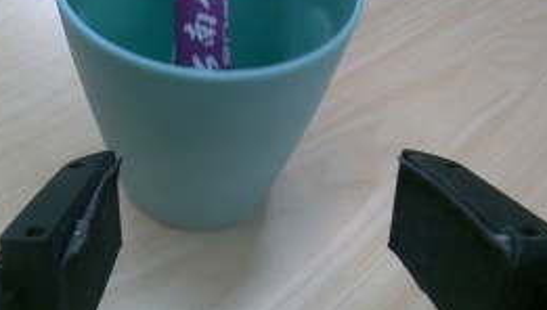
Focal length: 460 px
How far does the camera sit from the point at (265, 103)?
4.4 in
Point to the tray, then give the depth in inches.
I can't find the tray in this picture.
Any cup in view?
yes
Work out how far the point at (32, 269) is from the camera's viewpoint.
2.5 in
